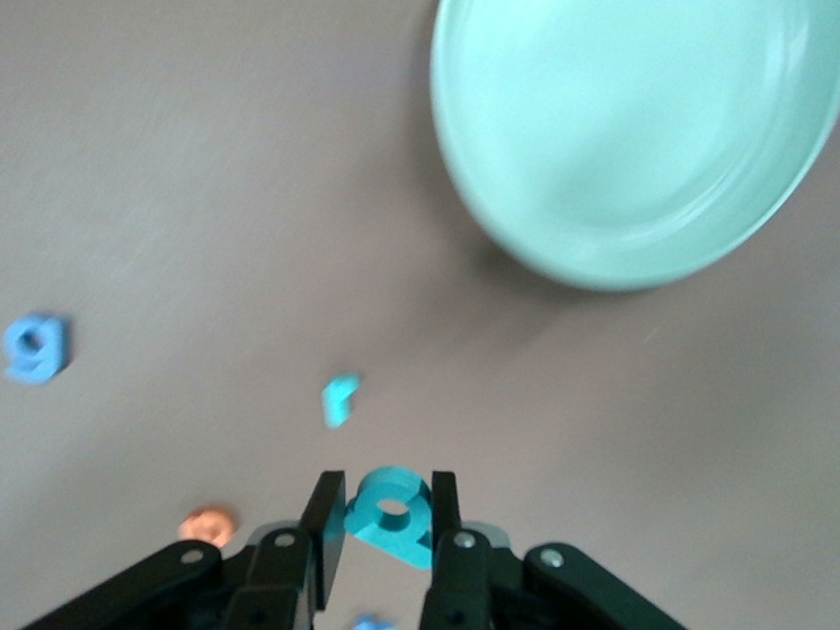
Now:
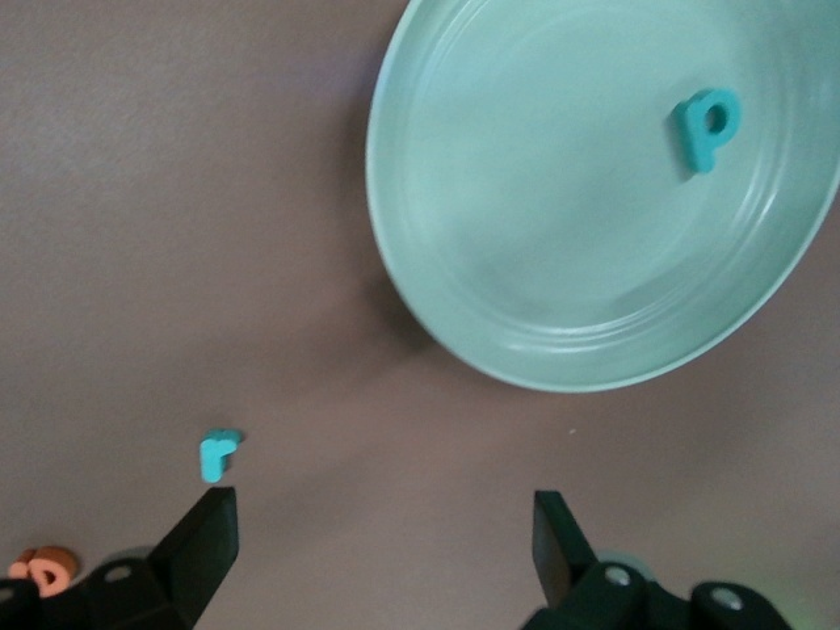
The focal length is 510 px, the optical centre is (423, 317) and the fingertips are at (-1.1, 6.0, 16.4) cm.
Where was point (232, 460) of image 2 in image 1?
[355, 400]
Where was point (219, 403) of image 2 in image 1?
[336, 352]
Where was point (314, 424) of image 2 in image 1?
[423, 359]
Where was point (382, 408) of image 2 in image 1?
[484, 339]
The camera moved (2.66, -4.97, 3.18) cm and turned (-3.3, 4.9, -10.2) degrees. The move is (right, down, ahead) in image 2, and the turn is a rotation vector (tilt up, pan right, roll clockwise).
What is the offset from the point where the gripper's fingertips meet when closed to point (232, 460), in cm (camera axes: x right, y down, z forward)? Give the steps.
Match in image 1: (355, 400)
Lens distortion: small
Corrected for the turn = (355, 400) rotated by (3.3, -4.9, 10.2) degrees = (300, 354)
Parallax in y = 354 - 460 = -106 px
Pixels from centre = 354 - 317 = 37 px
Depth = (focal length × move down - pixels from centre × move ahead) / parallax = (510 × (-4.97) - 37 × 3.18) / (-106) = (-2534.7 - 117.66) / (-106) = -2652.36 / (-106) = 25.0 cm
Right of the camera = (x - centre x) × depth / focal length = (232 - 423) × 25.0 / 510 = -9.4 cm
Down from the camera = (y - centre y) × depth / focal length = (460 - 317) × 25.0 / 510 = 7.0 cm
Offset = (right, down, depth) - fingertips = (-9.4, 7.0, 25.0) - (-1.1, 6.0, 16.4) = (-8.3, 1.0, 8.6) cm
Between the fingers? no
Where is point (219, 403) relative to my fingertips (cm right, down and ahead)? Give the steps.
Match in image 1: (336, 352)
Lens distortion: small
Corrected for the turn = (336, 352) rotated by (3.3, -4.9, 10.2) degrees = (288, 303)
Parallax in y = 303 - 403 = -100 px
Pixels from centre = 303 - 317 = -14 px
Depth = (focal length × move down - pixels from centre × move ahead) / parallax = (510 × (-4.97) - (-14) × 3.18) / (-100) = (-2534.7 - (-44.52)) / (-100) = -2490.18 / (-100) = 24.9 cm
Right of the camera = (x - centre x) × depth / focal length = (219 - 423) × 24.9 / 510 = -10.0 cm
Down from the camera = (y - centre y) × depth / focal length = (403 - 317) × 24.9 / 510 = 4.2 cm
Offset = (right, down, depth) - fingertips = (-10.0, 4.2, 24.9) - (-1.1, 6.0, 16.4) = (-8.9, -1.8, 8.5) cm
Between the fingers? no
